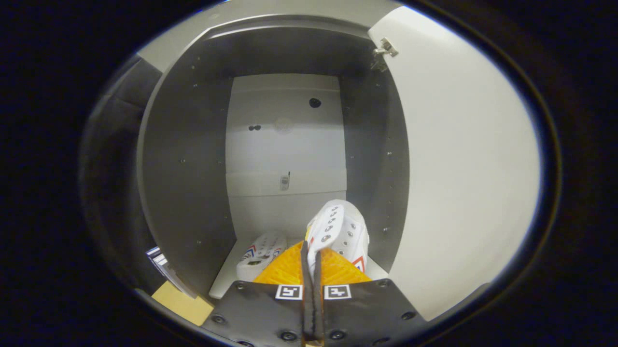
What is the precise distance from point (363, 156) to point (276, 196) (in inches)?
9.91

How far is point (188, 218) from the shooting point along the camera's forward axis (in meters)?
0.186

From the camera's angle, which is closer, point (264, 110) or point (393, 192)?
point (393, 192)

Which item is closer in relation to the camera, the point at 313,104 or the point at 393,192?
the point at 393,192

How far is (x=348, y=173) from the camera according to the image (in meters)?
0.427

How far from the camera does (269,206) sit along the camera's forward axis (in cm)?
41.5

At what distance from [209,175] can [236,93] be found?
11.69 inches

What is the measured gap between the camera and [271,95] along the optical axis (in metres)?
0.386

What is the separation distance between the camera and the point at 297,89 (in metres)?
0.397

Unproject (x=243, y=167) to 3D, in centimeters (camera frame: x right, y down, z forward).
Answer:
(-18.6, -3.6, 39.2)

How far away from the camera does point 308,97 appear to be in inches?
15.99

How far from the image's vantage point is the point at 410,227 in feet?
0.645

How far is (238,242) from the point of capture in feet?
1.262

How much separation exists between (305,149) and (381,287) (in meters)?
0.398

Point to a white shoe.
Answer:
(340, 231)

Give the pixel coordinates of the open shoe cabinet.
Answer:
[188,159]

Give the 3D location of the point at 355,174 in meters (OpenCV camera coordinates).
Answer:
(0.105, -0.015, 0.390)

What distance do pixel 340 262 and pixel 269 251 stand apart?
0.833ft
